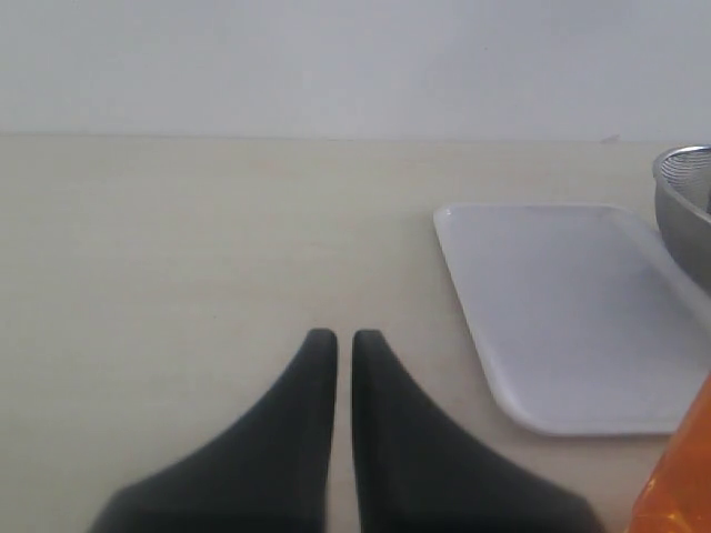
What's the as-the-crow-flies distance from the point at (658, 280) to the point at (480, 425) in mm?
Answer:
approximately 236 mm
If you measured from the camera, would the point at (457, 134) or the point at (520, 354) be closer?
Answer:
the point at (520, 354)
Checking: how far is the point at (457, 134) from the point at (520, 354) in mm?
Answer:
approximately 365 mm
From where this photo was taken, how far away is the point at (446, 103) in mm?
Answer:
approximately 662 mm
